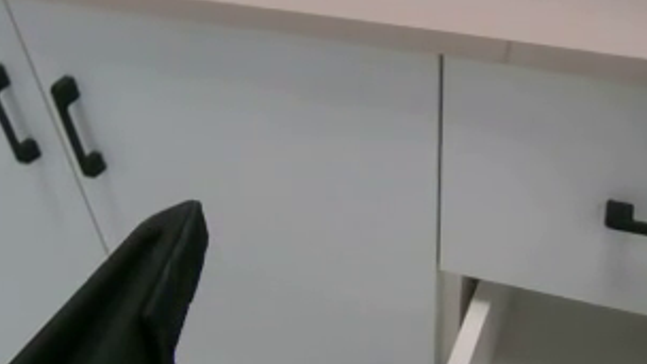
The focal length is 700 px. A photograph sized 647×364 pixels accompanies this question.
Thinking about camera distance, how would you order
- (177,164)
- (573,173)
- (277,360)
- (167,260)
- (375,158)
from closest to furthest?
(167,260) < (573,173) < (375,158) < (177,164) < (277,360)

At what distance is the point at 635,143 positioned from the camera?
47.3cm

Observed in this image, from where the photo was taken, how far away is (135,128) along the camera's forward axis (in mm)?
668

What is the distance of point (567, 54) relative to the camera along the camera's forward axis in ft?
1.460

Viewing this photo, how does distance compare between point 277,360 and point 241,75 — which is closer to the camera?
point 241,75

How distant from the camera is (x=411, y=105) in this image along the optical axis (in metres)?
0.532

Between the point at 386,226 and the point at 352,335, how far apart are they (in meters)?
0.156

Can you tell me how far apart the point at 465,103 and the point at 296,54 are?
0.436ft

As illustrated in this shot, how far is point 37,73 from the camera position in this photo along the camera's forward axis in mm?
679

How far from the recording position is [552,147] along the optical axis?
1.646ft

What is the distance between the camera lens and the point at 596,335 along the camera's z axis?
73.1 cm

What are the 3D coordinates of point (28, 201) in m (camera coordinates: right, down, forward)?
(-0.309, 0.024, 0.796)

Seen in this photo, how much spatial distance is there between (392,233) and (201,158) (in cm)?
18.5

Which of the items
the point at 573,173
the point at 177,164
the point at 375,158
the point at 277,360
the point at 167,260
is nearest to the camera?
the point at 167,260

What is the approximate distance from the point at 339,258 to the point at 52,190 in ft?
1.044

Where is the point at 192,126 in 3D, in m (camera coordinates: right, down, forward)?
(-0.111, -0.045, 0.636)

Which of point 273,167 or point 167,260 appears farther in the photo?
point 273,167

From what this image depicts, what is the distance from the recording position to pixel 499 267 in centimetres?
58.5

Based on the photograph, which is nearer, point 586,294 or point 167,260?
point 167,260

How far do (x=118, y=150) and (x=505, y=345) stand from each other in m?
0.438

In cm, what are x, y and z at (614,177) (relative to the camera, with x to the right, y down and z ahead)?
(21.3, -0.4, 49.5)

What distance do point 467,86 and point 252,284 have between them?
1.087 ft

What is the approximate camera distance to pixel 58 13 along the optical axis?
62.6cm
